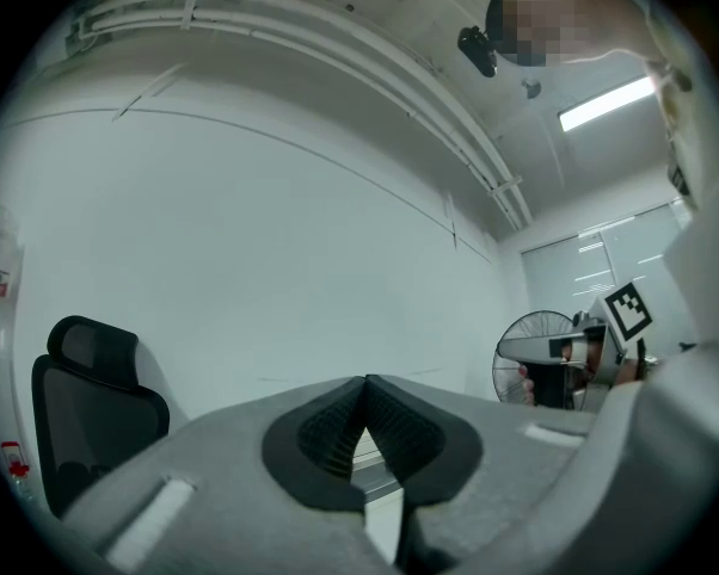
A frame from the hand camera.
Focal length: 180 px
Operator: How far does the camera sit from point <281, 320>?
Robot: 61.2 cm.
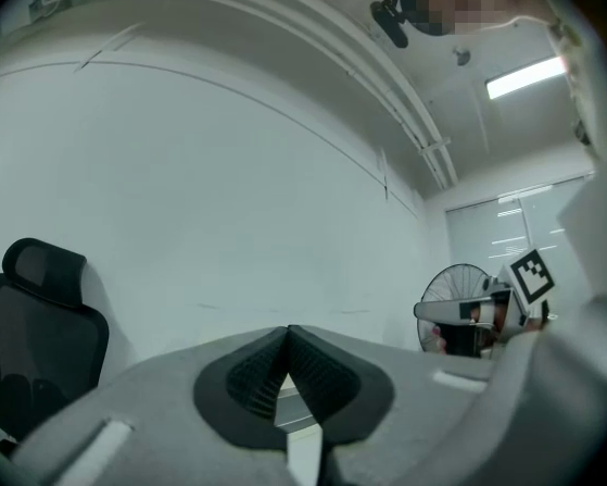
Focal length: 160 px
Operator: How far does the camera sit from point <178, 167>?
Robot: 50.5 cm.
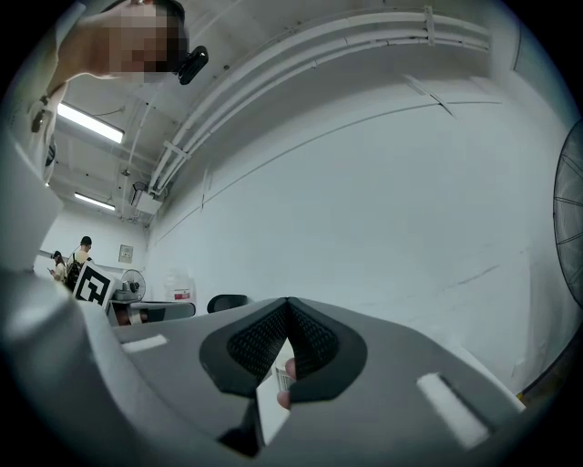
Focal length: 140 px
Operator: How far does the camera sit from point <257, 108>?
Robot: 155.7 cm.
